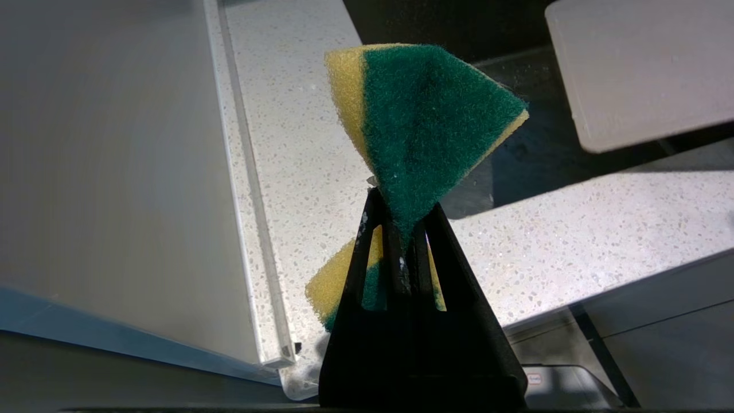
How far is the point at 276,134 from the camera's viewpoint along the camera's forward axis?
397 millimetres

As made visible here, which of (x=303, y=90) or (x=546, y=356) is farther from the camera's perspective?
(x=546, y=356)

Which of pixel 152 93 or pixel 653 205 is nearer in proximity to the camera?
pixel 152 93

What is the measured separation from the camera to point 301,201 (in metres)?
0.355

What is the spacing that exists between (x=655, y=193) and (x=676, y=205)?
19 mm

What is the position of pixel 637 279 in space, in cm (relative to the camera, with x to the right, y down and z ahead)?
(22.4, 5.5, 30.5)

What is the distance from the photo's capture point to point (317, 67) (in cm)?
44.1

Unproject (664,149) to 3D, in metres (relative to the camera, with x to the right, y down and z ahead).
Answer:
(0.296, -0.062, 0.366)

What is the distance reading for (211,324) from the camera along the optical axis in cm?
22.7

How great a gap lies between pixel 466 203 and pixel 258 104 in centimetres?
25.4

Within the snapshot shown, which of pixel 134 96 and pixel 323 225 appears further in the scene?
pixel 323 225

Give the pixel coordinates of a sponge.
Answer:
[424,120]

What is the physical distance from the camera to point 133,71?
9.09 inches

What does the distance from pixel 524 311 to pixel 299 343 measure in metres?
0.181

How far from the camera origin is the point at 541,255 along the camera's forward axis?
0.319 m

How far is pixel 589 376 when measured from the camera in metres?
0.719

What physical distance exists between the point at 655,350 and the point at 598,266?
64.8 centimetres

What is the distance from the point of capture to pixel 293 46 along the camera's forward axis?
1.531ft
